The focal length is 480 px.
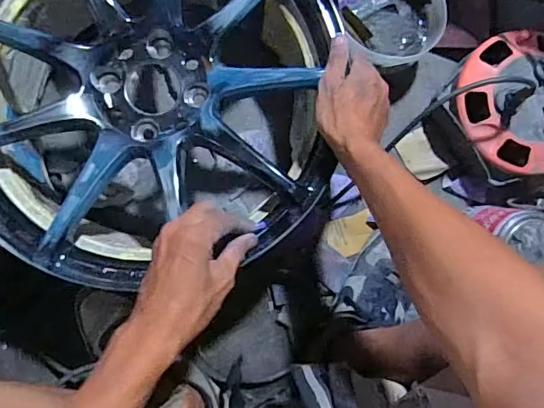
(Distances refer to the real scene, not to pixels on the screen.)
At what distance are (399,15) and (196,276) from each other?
1.651ft

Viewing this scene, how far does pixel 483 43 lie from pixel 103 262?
1.853 feet

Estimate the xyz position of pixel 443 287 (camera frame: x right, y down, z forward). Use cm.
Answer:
(12.1, 5.8, 33.9)

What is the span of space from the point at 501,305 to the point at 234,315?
43.0cm

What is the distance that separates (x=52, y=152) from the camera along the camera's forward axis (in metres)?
0.67

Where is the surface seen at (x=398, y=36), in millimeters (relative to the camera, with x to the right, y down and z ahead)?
(181, -241, 677)

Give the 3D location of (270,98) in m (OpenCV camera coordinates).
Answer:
(-0.002, -0.155, 0.703)

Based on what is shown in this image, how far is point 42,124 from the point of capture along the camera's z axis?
0.51 m

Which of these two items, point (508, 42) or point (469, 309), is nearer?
point (469, 309)

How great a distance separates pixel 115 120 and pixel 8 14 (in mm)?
168

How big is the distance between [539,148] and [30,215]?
0.63 m

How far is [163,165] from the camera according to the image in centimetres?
50.5

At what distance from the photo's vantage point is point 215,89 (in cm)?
51.7

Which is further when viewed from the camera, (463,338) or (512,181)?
(512,181)

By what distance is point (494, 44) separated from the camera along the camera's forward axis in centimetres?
64.8

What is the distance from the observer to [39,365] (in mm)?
671

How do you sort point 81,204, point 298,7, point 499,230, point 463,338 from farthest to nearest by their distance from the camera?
1. point 499,230
2. point 298,7
3. point 81,204
4. point 463,338

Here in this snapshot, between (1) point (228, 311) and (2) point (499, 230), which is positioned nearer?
(2) point (499, 230)

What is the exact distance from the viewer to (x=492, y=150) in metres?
0.64

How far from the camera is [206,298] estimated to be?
15.70 inches

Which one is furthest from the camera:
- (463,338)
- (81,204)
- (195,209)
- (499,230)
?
(499,230)

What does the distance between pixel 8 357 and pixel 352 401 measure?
478 millimetres

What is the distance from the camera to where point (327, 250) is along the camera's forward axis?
68.1 centimetres
